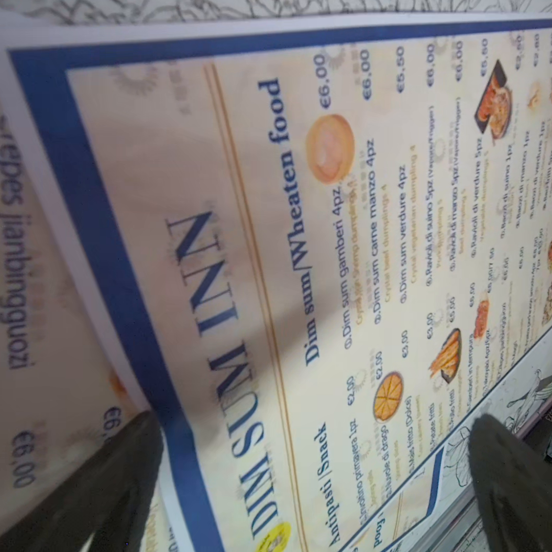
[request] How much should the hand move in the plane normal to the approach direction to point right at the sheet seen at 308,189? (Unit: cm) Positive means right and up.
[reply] -0.3, 5.0
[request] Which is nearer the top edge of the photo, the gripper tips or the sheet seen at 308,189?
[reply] the sheet seen at 308,189
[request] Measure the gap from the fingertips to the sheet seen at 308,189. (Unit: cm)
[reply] 6.6
